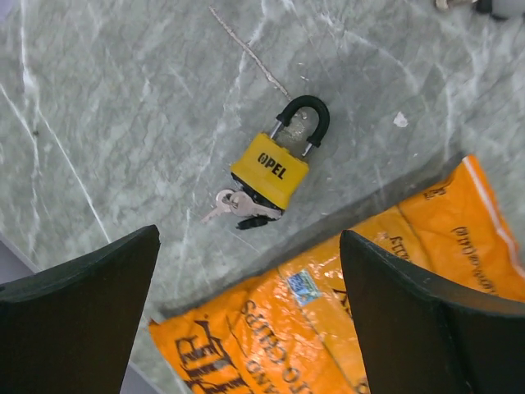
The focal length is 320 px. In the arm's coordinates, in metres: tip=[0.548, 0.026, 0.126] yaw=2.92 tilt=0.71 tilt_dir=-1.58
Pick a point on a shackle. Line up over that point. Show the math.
Shackle: pixel (303, 115)
Going straight down, the gripper lands at: (273, 204)
Offset right in the picture ≈ 0.017 m
Offset up in the picture ≈ 0.062 m
Picture right, in the arm's axes = (cos(yaw), sin(yaw)) = (cos(2.92), sin(2.92)) = (-0.976, 0.220)
Picture up, in the arm's axes = (-sin(yaw), cos(yaw)) = (-0.220, -0.976)
Move = offset right × picture right + offset up × picture up = 0.017 × (-0.976, 0.220) + 0.062 × (-0.220, -0.976) = (-0.030, -0.057) m
New position = tip + move = (0.548, 0.026) + (-0.030, -0.057) = (0.518, -0.031) m
Length of the move = √((-0.030)² + (-0.057)²) = 0.064 m
Already lined up (within 0.02 m)? 0.064 ≥ 0.02, so no
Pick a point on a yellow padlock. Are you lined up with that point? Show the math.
Yellow padlock: pixel (271, 171)
Going straight down, the gripper lands at: (273, 204)
Offset right in the picture ≈ -0.003 m
Offset up in the picture ≈ 0.022 m
Picture right, in the arm's axes = (cos(yaw), sin(yaw)) = (cos(2.92), sin(2.92)) = (-0.976, 0.220)
Picture up, in the arm's axes = (-sin(yaw), cos(yaw)) = (-0.220, -0.976)
Move = offset right × picture right + offset up × picture up = -0.003 × (-0.976, 0.220) + 0.022 × (-0.220, -0.976) = (-0.002, -0.022) m
New position = tip + move = (0.548, 0.026) + (-0.002, -0.022) = (0.546, 0.004) m
Length of the move = √((-0.002)² + (-0.022)²) = 0.022 m
Lined up (within 0.02 m)? 0.022 ≥ 0.02, so no
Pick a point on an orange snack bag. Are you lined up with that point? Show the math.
Orange snack bag: pixel (332, 316)
Going straight down, the gripper lands at: (273, 204)
Offset right in the picture ≈ 0.044 m
Offset up in the picture ≈ -0.083 m
Picture right, in the arm's axes = (cos(yaw), sin(yaw)) = (cos(2.92), sin(2.92)) = (-0.976, 0.220)
Picture up, in the arm's axes = (-sin(yaw), cos(yaw)) = (-0.220, -0.976)
Move = offset right × picture right + offset up × picture up = 0.044 × (-0.976, 0.220) + (-0.083) × (-0.220, -0.976) = (-0.025, 0.091) m
New position = tip + move = (0.548, 0.026) + (-0.025, 0.091) = (0.523, 0.117) m
Length of the move = √((-0.025)² + 0.091²) = 0.094 m
Lined up (within 0.02 m)? 0.094 ≥ 0.02, so no
